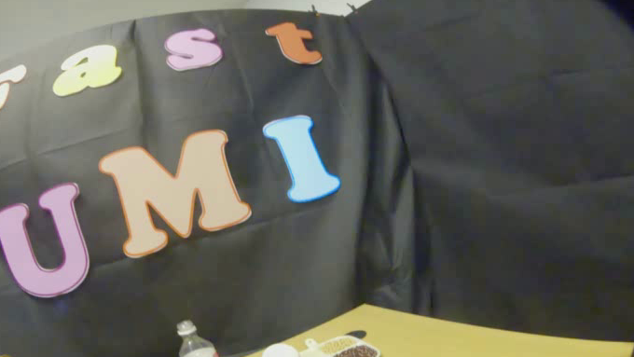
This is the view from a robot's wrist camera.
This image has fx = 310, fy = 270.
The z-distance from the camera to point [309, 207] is 91 centimetres.
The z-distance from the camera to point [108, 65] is 72 centimetres.
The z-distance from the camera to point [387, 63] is 115 centimetres.
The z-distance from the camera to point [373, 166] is 106 centimetres.
